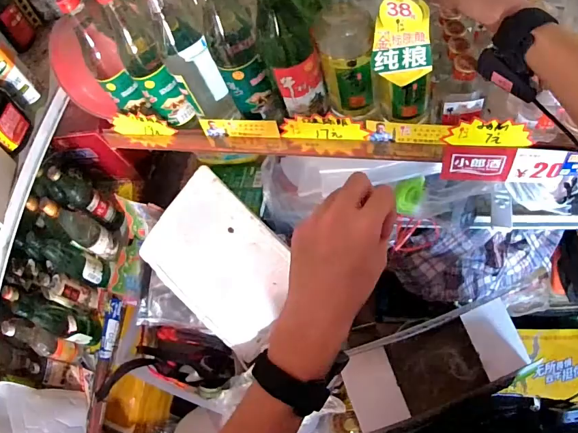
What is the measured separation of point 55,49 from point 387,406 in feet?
3.044

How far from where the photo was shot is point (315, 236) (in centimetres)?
35.0

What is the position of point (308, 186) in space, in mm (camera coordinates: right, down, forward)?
(33, -51, 714)

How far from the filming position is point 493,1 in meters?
0.321

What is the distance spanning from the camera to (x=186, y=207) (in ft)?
2.662

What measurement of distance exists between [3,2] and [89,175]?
55.6 cm

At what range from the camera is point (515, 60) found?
34.1 centimetres

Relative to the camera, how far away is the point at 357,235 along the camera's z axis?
1.076 feet

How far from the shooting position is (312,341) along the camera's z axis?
32.7 centimetres

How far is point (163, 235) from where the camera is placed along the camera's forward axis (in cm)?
84.1

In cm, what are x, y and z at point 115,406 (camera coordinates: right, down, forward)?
(-50.7, 54.9, 104.6)

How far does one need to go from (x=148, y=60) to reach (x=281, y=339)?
15.07 inches

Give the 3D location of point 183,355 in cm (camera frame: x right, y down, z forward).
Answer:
(-24.3, 31.5, 89.5)

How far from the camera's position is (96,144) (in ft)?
3.274

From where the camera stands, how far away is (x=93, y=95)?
2.605 ft
